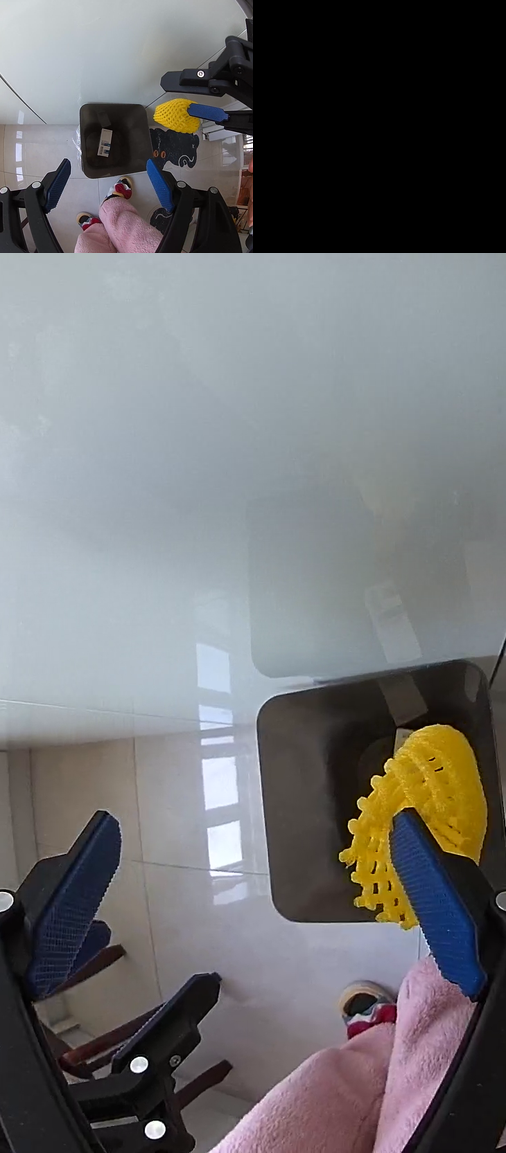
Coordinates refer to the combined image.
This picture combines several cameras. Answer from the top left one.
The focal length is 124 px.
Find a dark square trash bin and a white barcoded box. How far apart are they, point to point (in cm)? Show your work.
Dark square trash bin: pixel (115, 139), depth ≈ 54.1 cm
White barcoded box: pixel (105, 144), depth ≈ 49.6 cm
Difference across the image ≈ 4.8 cm
Depth difference = 54.1 − 49.6 = 4.5 cm
Straight-line distance = √(difference across the image² + depth difference²) = √(4.8² + 4.5²) = 6.6 cm
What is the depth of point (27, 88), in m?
0.230
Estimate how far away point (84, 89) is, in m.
0.268
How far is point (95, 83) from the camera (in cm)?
24.6
